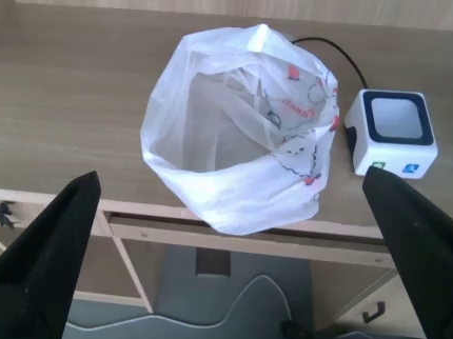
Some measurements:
The bag — depth? -> About 538 millimetres.
In the real world, how wide is the bag? -> Looks like 251 millimetres.
